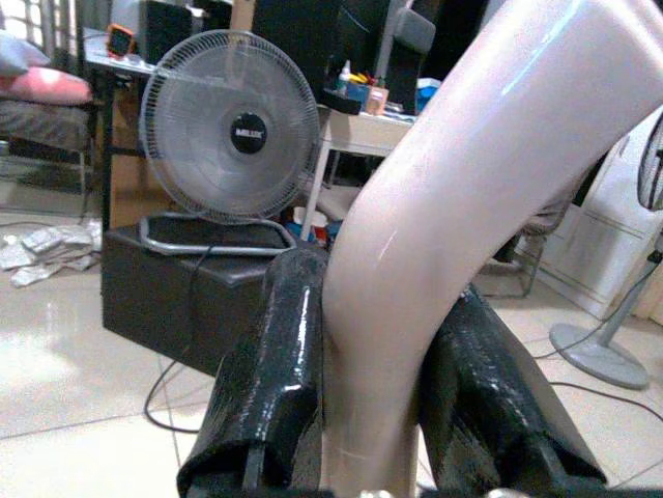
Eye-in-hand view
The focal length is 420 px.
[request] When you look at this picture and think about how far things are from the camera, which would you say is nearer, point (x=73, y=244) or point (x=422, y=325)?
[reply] Point (x=422, y=325).
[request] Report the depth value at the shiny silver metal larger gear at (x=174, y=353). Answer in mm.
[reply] Not in the image.
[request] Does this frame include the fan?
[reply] Yes.
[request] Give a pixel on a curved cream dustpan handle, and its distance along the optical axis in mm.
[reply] (x=455, y=196), 60 millimetres
